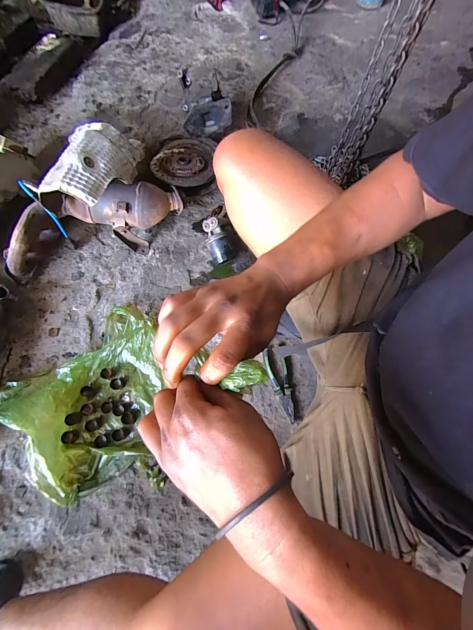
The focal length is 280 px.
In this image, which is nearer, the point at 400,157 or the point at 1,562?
the point at 400,157

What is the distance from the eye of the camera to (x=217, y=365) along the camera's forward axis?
0.700ft

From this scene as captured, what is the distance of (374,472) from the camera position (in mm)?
353

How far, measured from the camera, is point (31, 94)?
91.8cm

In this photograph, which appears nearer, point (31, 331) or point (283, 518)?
point (283, 518)

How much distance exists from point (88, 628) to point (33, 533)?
0.30 m

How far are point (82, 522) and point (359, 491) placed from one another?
59.9 cm

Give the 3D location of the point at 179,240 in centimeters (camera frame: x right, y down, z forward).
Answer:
(-16.9, -22.2, 83.3)

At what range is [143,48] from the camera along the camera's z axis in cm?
106.1

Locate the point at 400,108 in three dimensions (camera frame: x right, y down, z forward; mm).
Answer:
(583, -734, 993)

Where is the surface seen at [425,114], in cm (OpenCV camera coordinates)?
(67.1, -71.4, 99.5)

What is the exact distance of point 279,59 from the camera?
1077mm

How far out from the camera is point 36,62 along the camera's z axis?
3.051 feet

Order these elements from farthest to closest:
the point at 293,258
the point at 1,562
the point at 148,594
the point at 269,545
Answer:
the point at 1,562 → the point at 148,594 → the point at 293,258 → the point at 269,545

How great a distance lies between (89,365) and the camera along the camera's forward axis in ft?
2.27

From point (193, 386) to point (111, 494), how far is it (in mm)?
576

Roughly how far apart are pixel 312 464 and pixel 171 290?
22.20 inches

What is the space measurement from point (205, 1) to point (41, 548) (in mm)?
1876

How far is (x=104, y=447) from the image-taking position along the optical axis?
64.3 centimetres

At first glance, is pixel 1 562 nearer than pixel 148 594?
No

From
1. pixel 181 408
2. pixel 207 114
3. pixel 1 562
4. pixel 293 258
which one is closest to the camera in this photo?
pixel 181 408

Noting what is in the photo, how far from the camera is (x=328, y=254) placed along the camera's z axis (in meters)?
0.30

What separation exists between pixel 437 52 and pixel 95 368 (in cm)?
165.7
